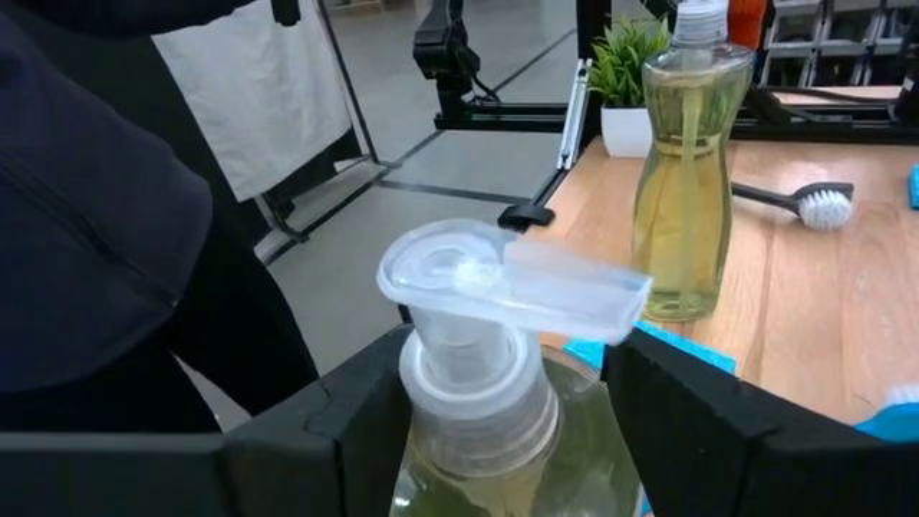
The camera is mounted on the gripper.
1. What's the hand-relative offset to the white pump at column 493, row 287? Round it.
0 centimeters left, 2 centimeters up, 1 centimeter back
